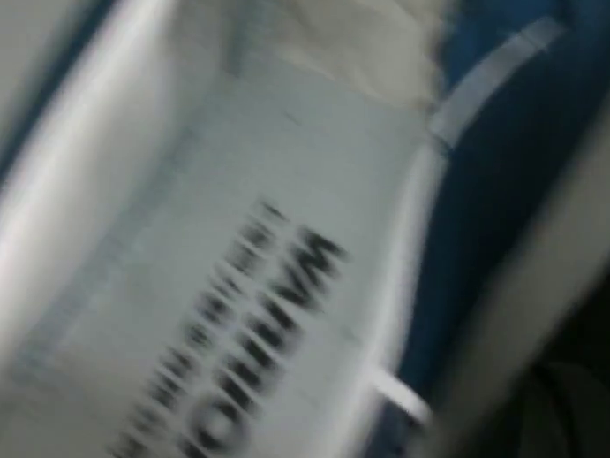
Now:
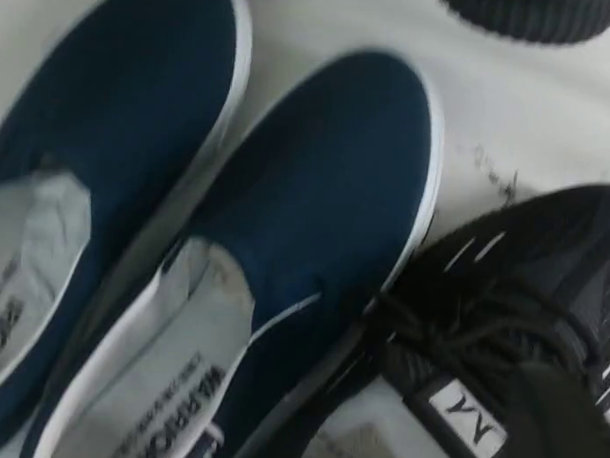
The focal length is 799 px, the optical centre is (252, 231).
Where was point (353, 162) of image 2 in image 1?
out of view
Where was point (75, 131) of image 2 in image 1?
out of view
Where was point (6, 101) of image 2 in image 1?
out of view
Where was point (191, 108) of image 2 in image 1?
out of view
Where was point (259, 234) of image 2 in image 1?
out of view
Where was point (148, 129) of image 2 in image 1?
out of view
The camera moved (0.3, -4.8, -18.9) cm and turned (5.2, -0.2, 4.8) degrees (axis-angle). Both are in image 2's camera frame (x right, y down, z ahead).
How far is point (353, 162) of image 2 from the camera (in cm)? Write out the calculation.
Same point in image 1: out of view, so can't triangulate
Depth ≈ 32.6 cm
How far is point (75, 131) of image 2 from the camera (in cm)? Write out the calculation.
Same point in image 1: out of view, so can't triangulate
Depth ≈ 31.1 cm
